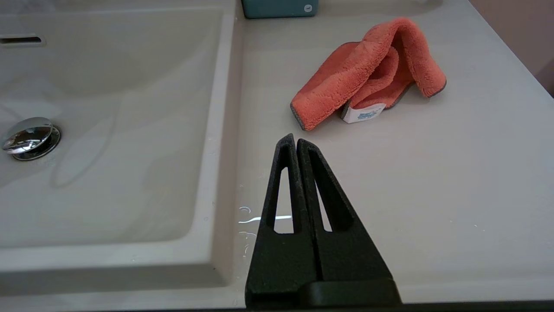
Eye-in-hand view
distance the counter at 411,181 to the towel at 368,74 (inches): 4.6
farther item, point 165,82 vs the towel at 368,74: point 165,82
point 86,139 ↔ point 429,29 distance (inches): 20.9
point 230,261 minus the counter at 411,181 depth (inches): -1.7
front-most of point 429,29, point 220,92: point 220,92
